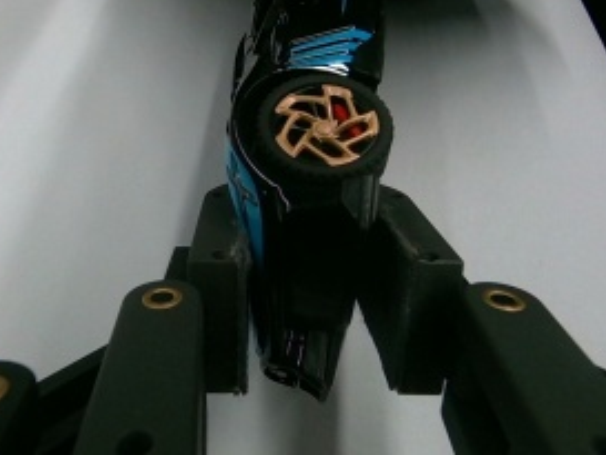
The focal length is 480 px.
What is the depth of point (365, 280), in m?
0.089
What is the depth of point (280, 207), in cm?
7.9
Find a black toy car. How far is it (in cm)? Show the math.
Location: (309, 127)
Edge pixels: (227, 165), (380, 174)
Size in pixels = sqrt((380 - 227)^2 + (174 - 165)^2) = 153 px
True size ≈ 2.6 cm
Depth = focal length * true size / size in pixels = 480 * 2.6 / 153 = 8.2 cm
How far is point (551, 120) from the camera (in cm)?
17.1
